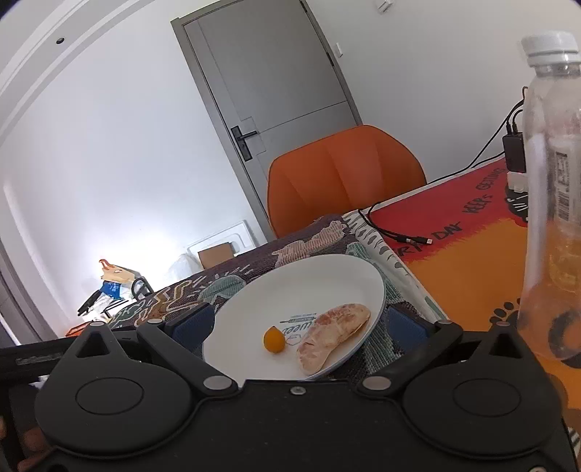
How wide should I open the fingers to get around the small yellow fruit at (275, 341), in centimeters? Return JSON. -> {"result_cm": 2.6}
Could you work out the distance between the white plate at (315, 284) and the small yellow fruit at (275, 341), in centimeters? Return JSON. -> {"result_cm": 9.7}
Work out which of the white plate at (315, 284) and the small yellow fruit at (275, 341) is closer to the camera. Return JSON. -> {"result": "small yellow fruit"}
